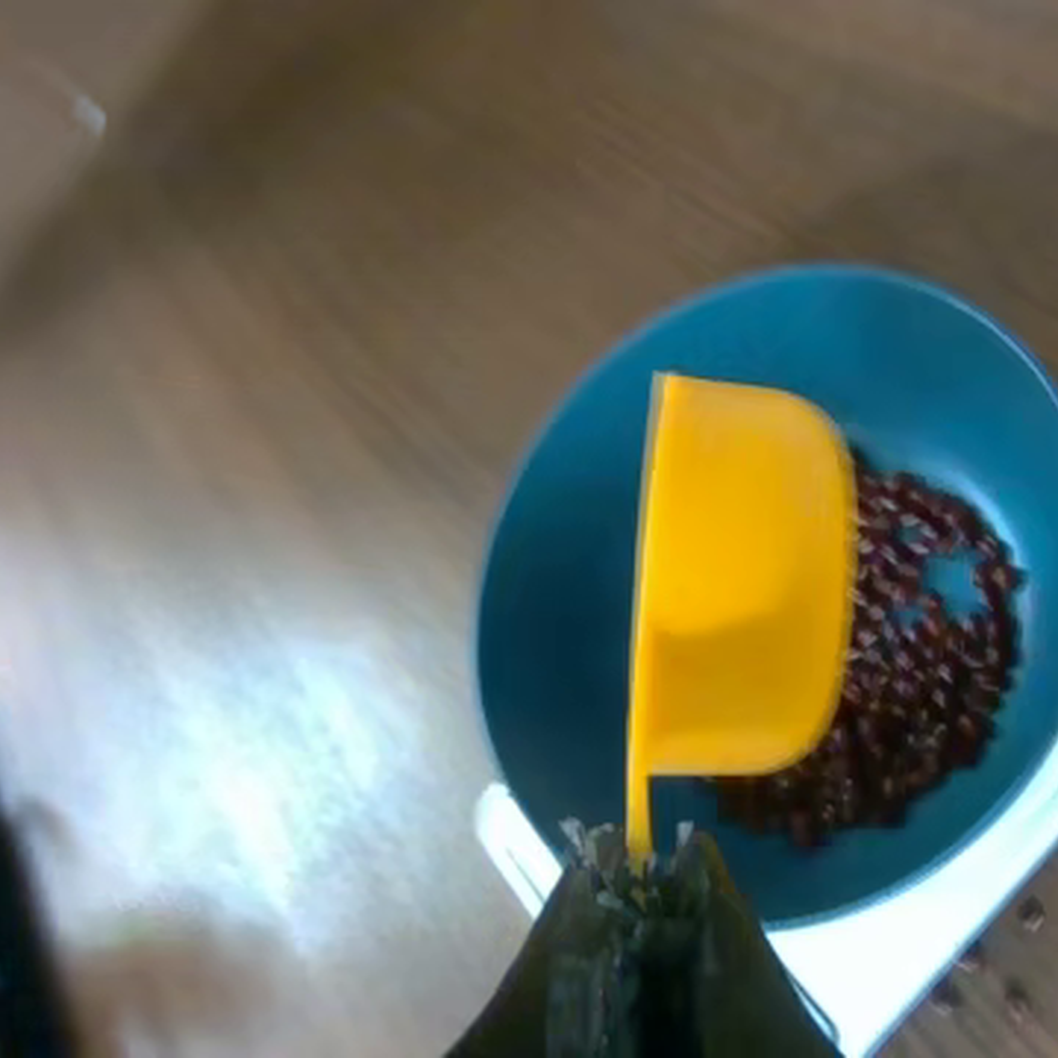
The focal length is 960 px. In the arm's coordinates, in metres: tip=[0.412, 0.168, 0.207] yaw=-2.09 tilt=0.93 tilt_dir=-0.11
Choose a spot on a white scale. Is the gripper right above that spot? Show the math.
White scale: pixel (909, 936)
Spot straight below the gripper: (1007, 910)
Offset right in the picture ≈ -0.025 m
Offset up in the picture ≈ -0.006 m
Picture right, in the arm's axes = (cos(yaw), sin(yaw)) = (cos(-2.09), sin(-2.09)) = (-0.496, -0.868)
Picture up, in the arm's axes = (-sin(yaw), cos(yaw)) = (0.868, -0.496)
Move = offset right × picture right + offset up × picture up = -0.025 × (-0.496, -0.868) + (-0.006) × (0.868, -0.496) = (0.007, 0.025) m
Goal = tip + move = (0.412, 0.168) + (0.007, 0.025) = (0.419, 0.193) m
Distance to move = √(0.007² + 0.025²) = 0.026 m
Lined up (within 0.02 m)? 0.026 ≥ 0.02, so no
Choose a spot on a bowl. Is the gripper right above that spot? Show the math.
Bowl: pixel (841, 333)
Spot straight below the gripper: (1007, 910)
Offset right in the picture ≈ -0.014 m
Offset up in the picture ≈ 0.150 m
Picture right, in the arm's axes = (cos(yaw), sin(yaw)) = (cos(-2.09), sin(-2.09)) = (-0.496, -0.868)
Picture up, in the arm's axes = (-sin(yaw), cos(yaw)) = (0.868, -0.496)
Move = offset right × picture right + offset up × picture up = -0.014 × (-0.496, -0.868) + 0.150 × (0.868, -0.496) = (0.137, -0.062) m
Goal = tip + move = (0.412, 0.168) + (0.137, -0.062) = (0.549, 0.106) m
Distance to move = √(0.137² + (-0.062)²) = 0.150 m
Lined up (within 0.02 m)? 0.150 ≥ 0.02, so no
